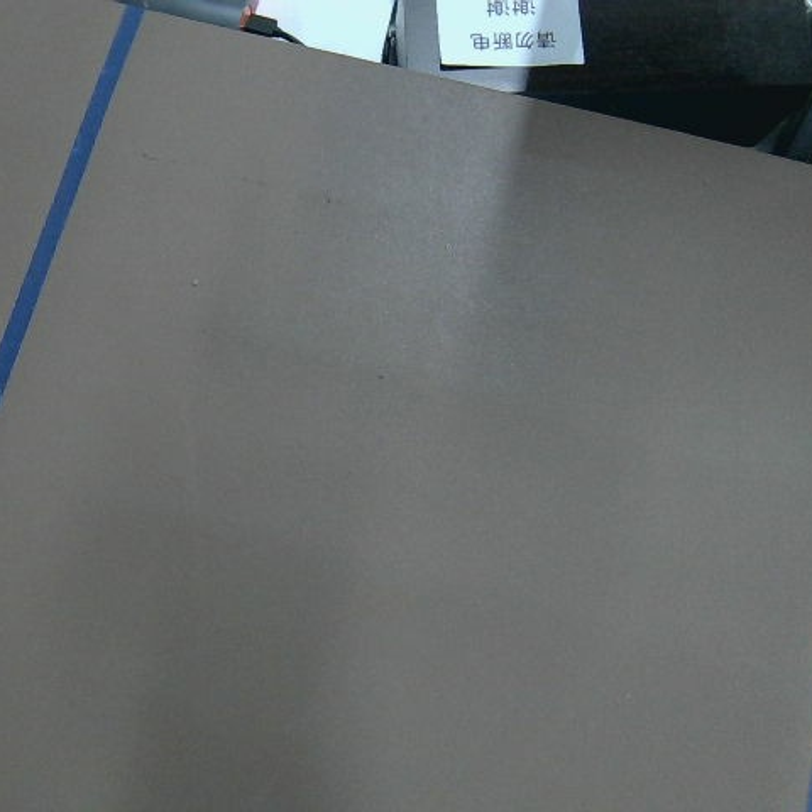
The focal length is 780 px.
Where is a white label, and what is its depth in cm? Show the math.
Location: (508, 34)
Opposite edges: (438, 33), (581, 33)
Size in the image = 581 - 438 = 143 px
Actual size ≈ 7.9 cm
Depth = focal length · actual size / size in the image = 780 · 7.9 / 143 = 43.1 cm
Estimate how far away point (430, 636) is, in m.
0.349
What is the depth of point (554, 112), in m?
0.396
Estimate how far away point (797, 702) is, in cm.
34.2
